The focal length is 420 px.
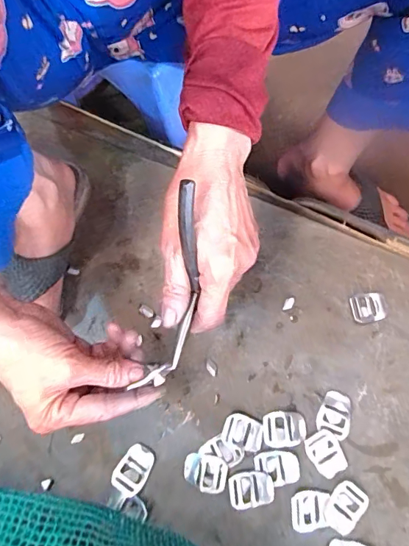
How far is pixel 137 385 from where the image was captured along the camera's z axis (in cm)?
32.2

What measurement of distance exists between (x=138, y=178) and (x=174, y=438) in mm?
288

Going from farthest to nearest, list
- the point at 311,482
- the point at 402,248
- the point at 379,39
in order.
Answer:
the point at 402,248 → the point at 311,482 → the point at 379,39

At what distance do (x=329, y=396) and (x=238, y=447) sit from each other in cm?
9.7

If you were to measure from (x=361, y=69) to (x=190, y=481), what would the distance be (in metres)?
0.427

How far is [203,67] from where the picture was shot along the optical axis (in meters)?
0.267

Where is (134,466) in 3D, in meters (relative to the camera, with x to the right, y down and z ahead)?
(-0.062, 0.175, 0.414)

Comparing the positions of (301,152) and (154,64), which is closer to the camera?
(154,64)

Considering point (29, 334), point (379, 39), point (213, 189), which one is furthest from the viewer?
point (379, 39)

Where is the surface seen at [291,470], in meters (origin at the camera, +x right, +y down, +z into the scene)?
(0.080, 0.176, 0.393)

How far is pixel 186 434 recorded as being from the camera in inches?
16.43

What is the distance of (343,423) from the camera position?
0.396m

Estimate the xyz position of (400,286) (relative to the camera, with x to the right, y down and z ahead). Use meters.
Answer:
(0.205, 0.014, 0.424)

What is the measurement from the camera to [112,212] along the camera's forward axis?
19.49 inches

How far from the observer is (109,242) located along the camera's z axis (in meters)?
0.482

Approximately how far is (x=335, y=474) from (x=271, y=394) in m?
0.086

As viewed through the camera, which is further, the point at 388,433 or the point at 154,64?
the point at 154,64

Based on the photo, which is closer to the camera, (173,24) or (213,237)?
(213,237)

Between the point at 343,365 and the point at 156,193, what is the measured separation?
0.283m

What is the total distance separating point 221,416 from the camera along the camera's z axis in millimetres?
415

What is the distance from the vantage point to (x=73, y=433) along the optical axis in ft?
1.412

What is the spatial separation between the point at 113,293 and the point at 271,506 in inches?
9.98

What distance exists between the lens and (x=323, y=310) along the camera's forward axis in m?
0.426
